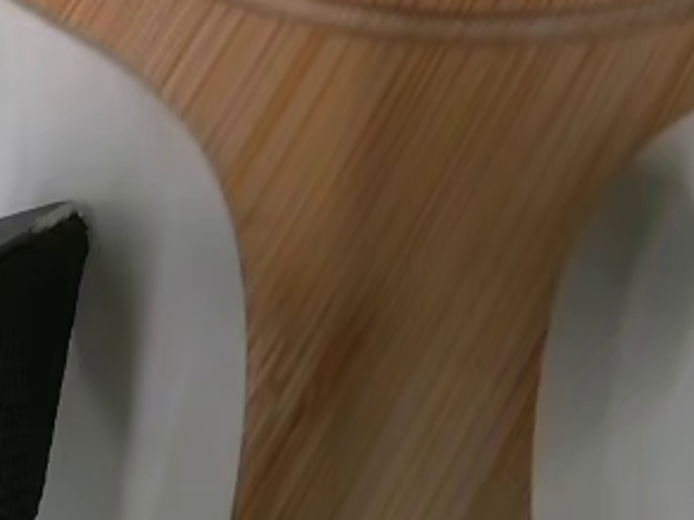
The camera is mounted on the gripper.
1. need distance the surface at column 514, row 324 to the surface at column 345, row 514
approx. 2.6 centimetres
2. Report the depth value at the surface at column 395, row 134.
approx. 9.9 centimetres
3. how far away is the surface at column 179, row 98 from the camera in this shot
approx. 9.9 centimetres
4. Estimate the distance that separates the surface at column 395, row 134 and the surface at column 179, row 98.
approx. 2.3 centimetres
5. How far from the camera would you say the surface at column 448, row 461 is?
approx. 9.9 centimetres
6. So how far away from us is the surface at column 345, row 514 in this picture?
approx. 9.8 centimetres
